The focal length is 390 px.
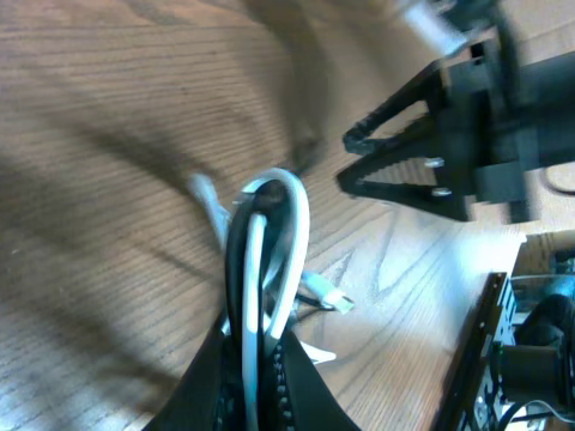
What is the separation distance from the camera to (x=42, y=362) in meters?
0.13

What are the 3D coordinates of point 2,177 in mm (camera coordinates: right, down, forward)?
(-104, -14, 133)

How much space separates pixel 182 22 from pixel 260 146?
8.5cm

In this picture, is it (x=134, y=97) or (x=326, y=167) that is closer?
(x=134, y=97)

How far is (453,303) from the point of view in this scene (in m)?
0.49

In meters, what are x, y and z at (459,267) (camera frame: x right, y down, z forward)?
(0.225, 0.069, 0.531)

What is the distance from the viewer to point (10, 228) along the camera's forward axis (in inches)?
5.23

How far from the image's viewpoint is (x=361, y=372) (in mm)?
302

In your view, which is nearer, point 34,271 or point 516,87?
point 34,271

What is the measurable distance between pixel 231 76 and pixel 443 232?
1.199 feet

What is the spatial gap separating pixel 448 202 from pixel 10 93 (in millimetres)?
217

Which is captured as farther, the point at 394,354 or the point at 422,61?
the point at 422,61

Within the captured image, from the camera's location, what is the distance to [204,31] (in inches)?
8.93

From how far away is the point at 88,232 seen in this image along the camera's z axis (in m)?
0.15

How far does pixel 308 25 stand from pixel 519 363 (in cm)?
42.0

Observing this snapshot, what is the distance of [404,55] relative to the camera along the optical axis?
0.50 metres

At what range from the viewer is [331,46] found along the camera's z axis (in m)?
0.35

